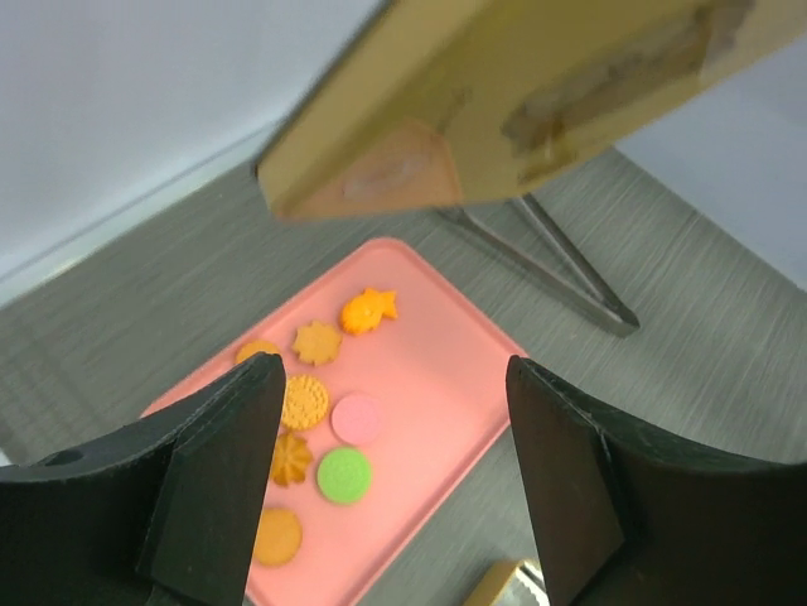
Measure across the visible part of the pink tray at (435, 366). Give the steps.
Physical size ~ 22.2 cm
Edge pixels: (267, 317), (423, 523)
Size in the image = sqrt((423 - 267)**2 + (523 - 317)**2) = 258 px
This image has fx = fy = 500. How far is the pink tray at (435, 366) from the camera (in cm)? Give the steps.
Depth = focal length * physical size / size in the image = 500 * 22.2 / 258 = 43.0 cm
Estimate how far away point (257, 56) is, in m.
0.498
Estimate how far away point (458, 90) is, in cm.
8.5
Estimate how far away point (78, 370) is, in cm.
41.0
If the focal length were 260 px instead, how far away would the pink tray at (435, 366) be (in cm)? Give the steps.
Depth = focal length * physical size / size in the image = 260 * 22.2 / 258 = 22.4 cm
